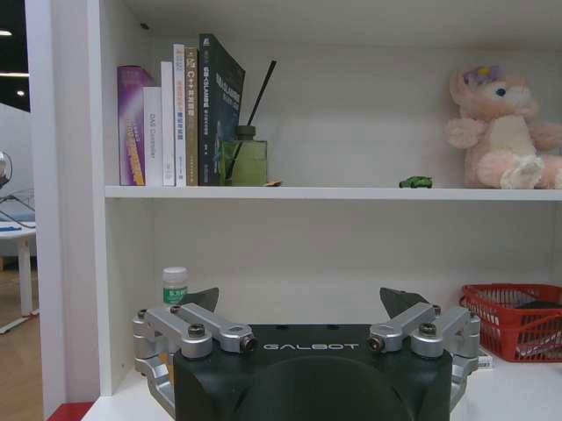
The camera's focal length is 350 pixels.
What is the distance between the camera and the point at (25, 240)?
273.0 centimeters.
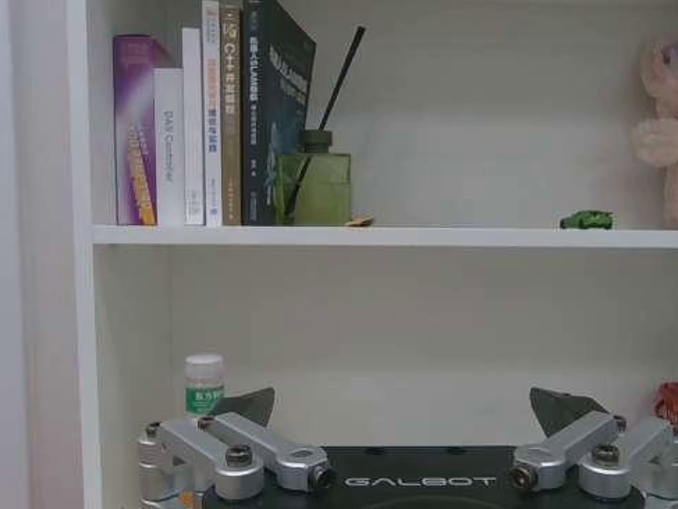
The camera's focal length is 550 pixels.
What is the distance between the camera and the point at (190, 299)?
79.4 centimeters.
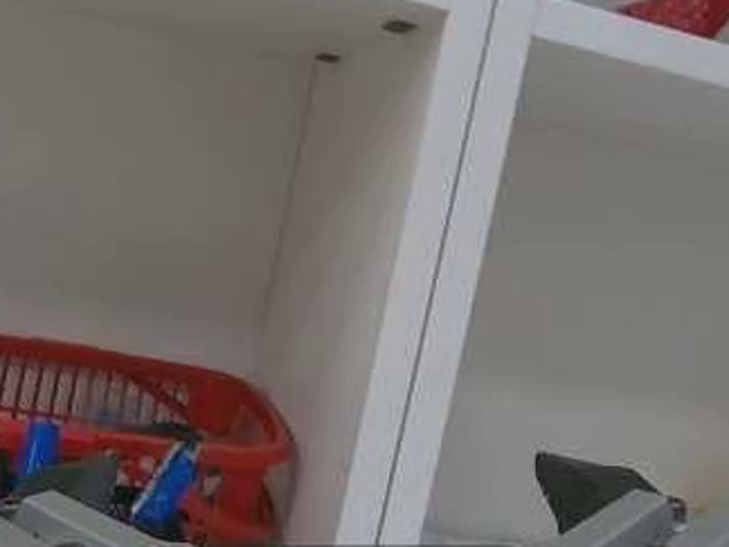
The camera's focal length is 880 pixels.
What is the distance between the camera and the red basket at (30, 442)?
34.4 centimeters.
